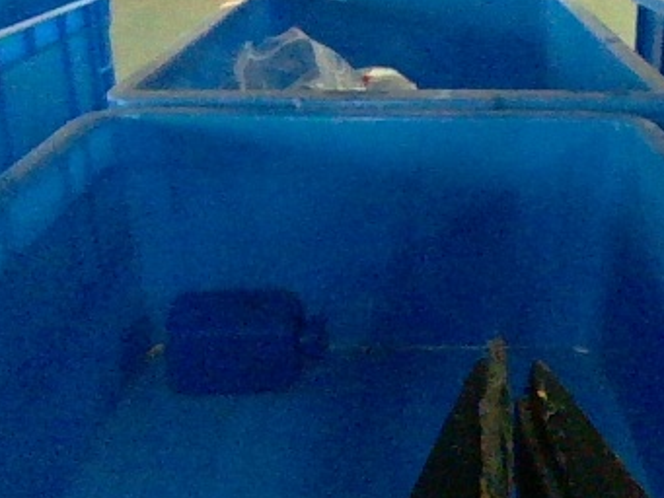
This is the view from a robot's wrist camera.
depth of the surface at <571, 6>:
73.2cm
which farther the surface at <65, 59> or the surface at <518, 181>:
The surface at <65, 59>
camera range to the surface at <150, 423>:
45.8cm
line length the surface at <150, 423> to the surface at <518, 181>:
24.7cm
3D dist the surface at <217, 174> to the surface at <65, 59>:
42.1cm
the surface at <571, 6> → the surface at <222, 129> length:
43.4cm
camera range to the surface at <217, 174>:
46.8cm
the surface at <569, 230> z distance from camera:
45.1cm
